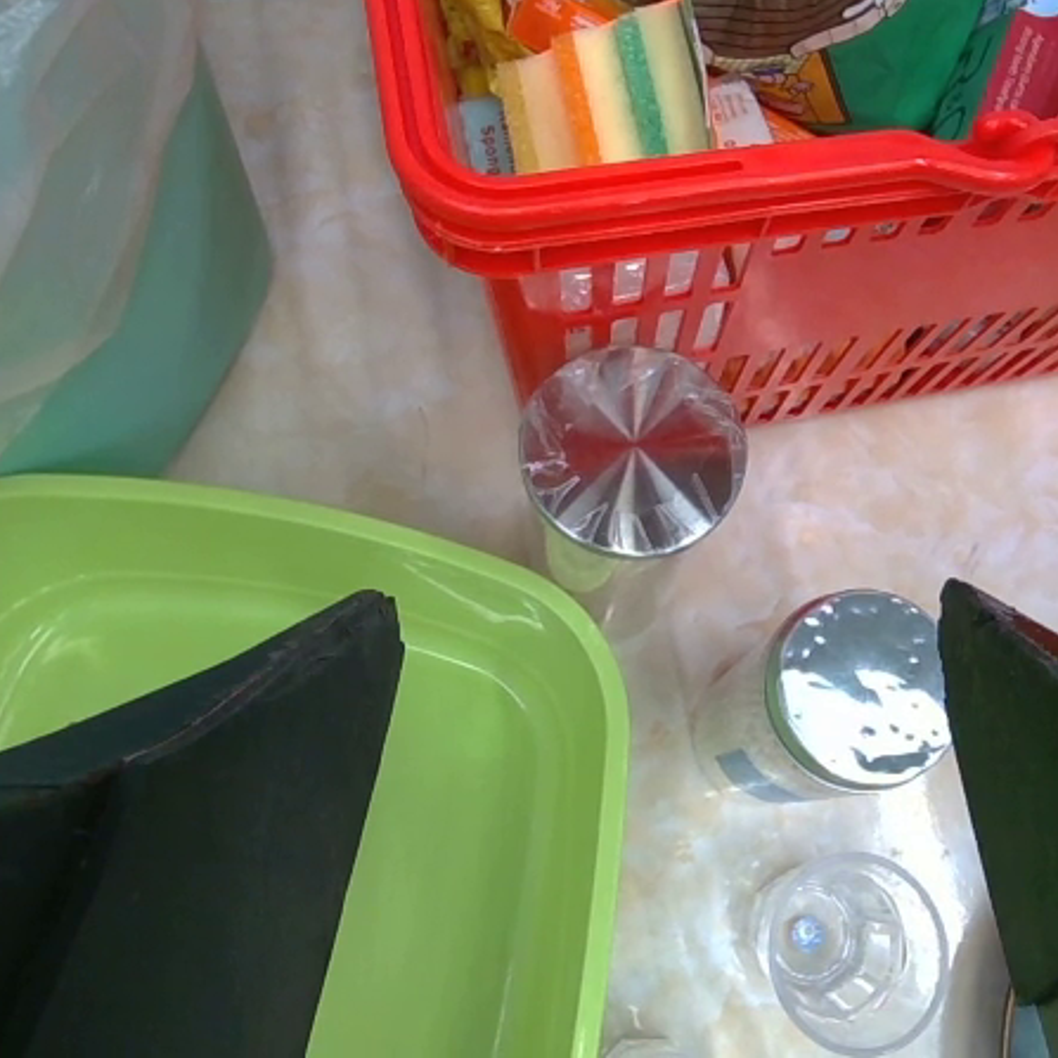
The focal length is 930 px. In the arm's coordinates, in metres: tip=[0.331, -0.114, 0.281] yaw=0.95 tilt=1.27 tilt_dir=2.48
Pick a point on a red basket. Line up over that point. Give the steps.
Red basket: at (879, 266)
Spot straight below the gripper: (598, 754)
Offset right in the image ~ 0.078 m
Offset up in the image ~ 0.137 m
Image right, in the arm's axes = (cos(yaw), sin(yaw)) = (cos(0.95), sin(0.95)) = (0.582, 0.813)
Image up, in the arm's axes = (-sin(yaw), cos(yaw)) = (-0.813, 0.582)
Move = offset right * image right + offset up * image up = 0.078 * (0.582, 0.813) + 0.137 * (-0.813, 0.582) = (-0.066, 0.143) m
New position = tip + move = (0.331, -0.114) + (-0.066, 0.143) = (0.265, 0.029) m
Distance to move = sqrt((-0.066)**2 + 0.143**2) = 0.157 m
Already lined up (within 0.02 m)? 0.157 >= 0.02, so no
